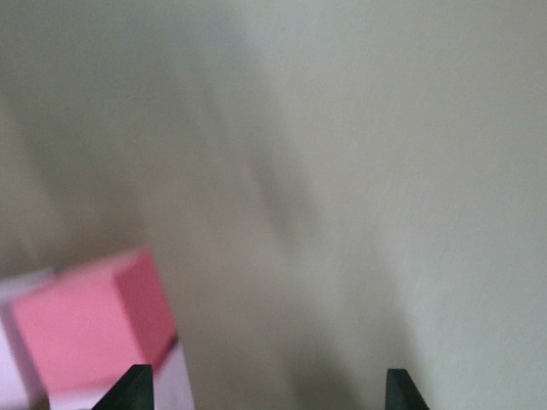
At which pixel can you see the pink block, and how far away, in m? Answer: (93, 326), 0.21 m
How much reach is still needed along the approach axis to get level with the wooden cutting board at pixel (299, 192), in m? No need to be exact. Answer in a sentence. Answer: I can't answer that: there isn't a wooden cutting board in the photo.
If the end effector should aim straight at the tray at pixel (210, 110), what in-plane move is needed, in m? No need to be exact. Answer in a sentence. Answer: I don't see the tray anywhere in the frame.
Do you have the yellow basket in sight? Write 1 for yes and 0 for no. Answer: 0
